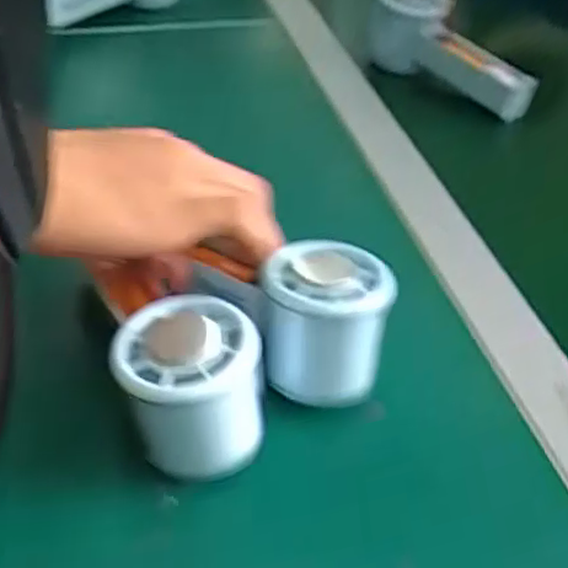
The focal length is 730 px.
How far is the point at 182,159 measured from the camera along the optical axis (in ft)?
1.06

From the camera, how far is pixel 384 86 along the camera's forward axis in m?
0.62

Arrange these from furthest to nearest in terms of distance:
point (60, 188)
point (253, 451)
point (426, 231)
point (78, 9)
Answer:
point (426, 231) > point (78, 9) > point (253, 451) > point (60, 188)

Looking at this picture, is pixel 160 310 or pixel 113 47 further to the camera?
pixel 113 47

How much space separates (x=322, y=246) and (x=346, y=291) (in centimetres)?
3.8

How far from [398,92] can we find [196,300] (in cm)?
37.5

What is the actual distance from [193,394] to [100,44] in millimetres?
465

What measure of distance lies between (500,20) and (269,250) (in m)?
0.77

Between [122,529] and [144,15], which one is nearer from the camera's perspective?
[122,529]

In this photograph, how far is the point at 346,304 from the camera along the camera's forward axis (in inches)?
11.98

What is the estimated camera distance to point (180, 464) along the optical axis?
30.5 cm

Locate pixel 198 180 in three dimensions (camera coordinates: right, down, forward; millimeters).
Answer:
(-38, -46, 324)

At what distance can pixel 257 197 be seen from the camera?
1.151 feet

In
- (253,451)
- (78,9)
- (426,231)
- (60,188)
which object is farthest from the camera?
(426,231)

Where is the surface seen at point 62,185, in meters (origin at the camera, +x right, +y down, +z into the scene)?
(-0.086, -0.038, 0.284)

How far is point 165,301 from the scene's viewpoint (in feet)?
1.01

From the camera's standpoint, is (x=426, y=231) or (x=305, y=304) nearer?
(x=305, y=304)

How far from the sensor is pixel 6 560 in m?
0.27

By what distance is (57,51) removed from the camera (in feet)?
2.14

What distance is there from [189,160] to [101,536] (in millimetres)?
162

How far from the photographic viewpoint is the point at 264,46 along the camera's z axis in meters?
0.63

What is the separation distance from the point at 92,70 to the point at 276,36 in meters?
0.17

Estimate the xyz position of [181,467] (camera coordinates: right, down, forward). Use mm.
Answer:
(-43, 77, 306)
